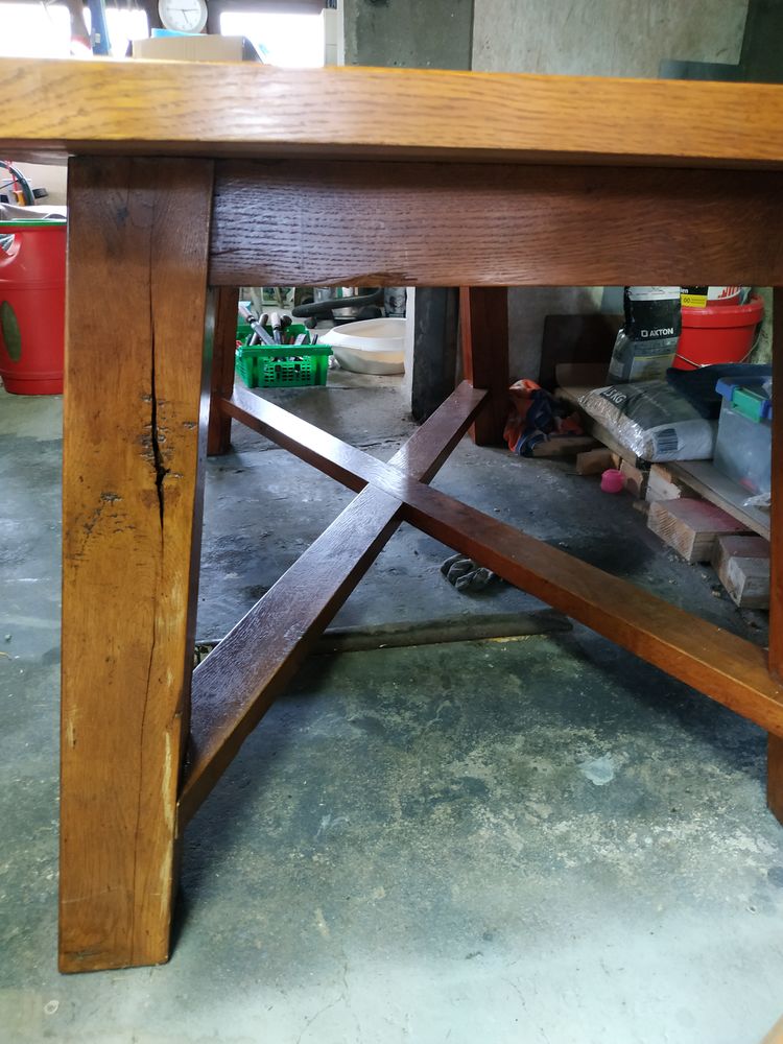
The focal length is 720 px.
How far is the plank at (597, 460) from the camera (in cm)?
198.8
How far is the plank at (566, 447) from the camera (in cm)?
210.3
